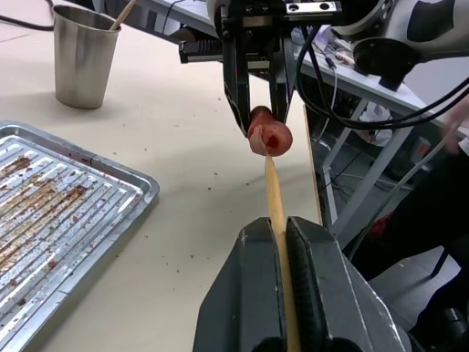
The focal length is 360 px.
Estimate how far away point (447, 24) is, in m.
0.320
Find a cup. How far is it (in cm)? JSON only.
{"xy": [84, 36], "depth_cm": 33.6}
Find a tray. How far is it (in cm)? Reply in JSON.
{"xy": [47, 205], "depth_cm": 24.3}
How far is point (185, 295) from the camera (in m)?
0.223
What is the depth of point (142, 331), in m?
0.195
